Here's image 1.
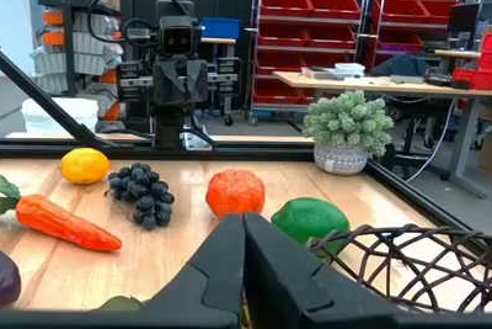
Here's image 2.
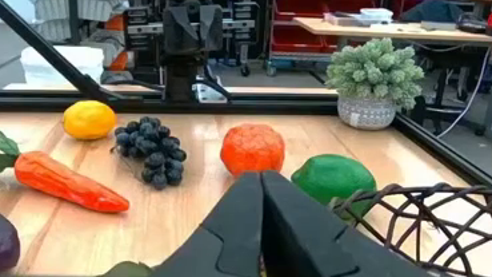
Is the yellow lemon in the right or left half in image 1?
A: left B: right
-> A
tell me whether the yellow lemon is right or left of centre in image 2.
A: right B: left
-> B
